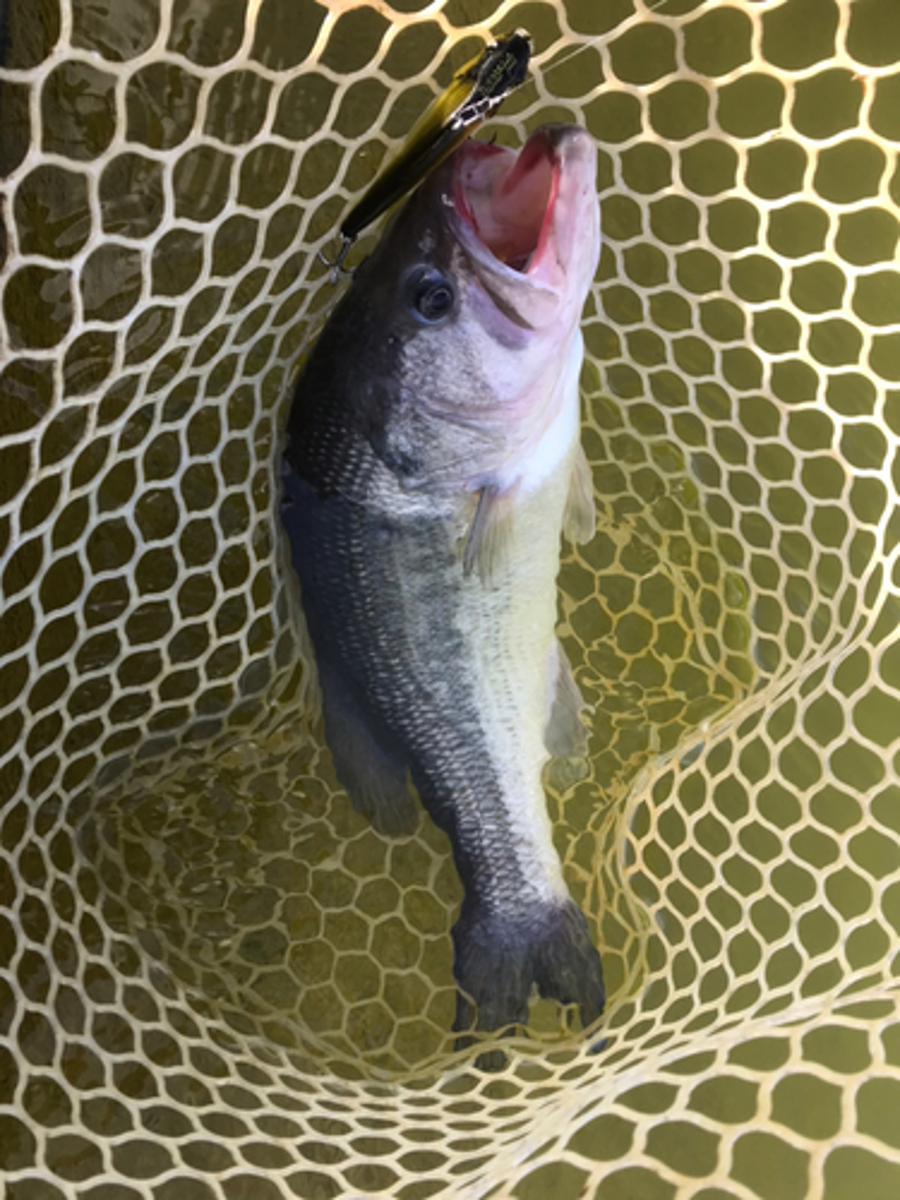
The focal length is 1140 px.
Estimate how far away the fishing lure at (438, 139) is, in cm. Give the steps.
Opposite edges: (530, 34), (321, 263)
Actual span ≈ 11.6 cm
Span in the image = √((530 - 321)² + (263 - 34)²) = 310 px
Distance = focal length × actual span / span in the image = 1140 × 11.6 / 310 = 42.7 cm
